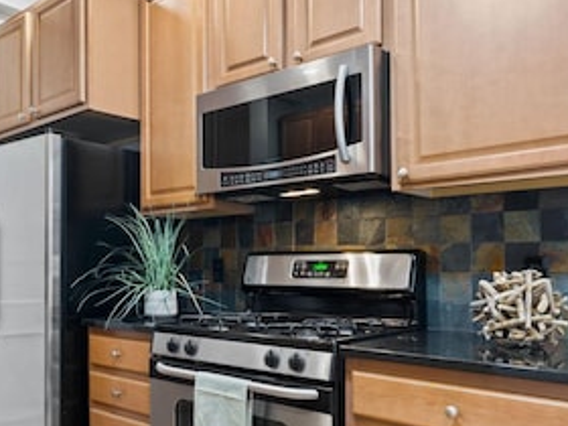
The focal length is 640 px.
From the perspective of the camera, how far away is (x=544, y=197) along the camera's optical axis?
2.20 meters

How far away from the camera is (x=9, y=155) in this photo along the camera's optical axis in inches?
108

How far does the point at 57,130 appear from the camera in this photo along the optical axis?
3109 mm

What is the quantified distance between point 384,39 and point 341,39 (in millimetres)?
148

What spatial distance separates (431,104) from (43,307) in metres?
1.67

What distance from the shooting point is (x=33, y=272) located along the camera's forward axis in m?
2.59

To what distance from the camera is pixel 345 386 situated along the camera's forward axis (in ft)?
6.03

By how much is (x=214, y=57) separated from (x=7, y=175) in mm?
1068

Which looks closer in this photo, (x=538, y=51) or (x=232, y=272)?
(x=538, y=51)

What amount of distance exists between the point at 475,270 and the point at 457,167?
1.46 ft

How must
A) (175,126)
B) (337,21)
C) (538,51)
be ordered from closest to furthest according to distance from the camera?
(538,51) → (337,21) → (175,126)

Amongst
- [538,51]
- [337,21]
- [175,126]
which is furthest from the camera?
[175,126]

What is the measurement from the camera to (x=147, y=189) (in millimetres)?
2830

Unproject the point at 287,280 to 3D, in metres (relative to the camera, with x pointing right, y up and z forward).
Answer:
(0.00, -0.28, 2.65)

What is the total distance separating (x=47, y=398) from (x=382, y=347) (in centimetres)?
148

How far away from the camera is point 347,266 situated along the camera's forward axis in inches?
97.4

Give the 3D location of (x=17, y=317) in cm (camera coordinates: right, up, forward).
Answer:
(-118, -46, 265)

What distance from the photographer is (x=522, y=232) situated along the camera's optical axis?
2.22m

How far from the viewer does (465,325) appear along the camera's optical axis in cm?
228

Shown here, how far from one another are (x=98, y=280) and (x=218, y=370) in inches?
36.7

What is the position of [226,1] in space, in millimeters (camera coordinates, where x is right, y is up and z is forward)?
(-242, 823, 2574)

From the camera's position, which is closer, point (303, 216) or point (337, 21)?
point (337, 21)

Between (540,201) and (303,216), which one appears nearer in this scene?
(540,201)
